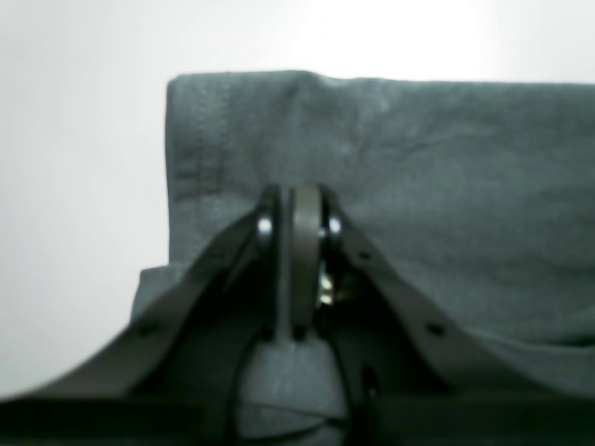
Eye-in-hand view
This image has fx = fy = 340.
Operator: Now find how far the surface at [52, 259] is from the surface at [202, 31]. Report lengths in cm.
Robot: 11 centimeters
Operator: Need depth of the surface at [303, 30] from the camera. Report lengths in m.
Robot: 0.14 meters
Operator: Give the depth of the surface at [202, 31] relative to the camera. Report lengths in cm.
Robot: 14 centimeters
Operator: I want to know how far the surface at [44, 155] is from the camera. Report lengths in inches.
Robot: 6 inches
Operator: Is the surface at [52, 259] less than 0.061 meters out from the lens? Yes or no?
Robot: no
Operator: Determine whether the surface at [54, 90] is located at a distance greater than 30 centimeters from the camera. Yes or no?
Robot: no
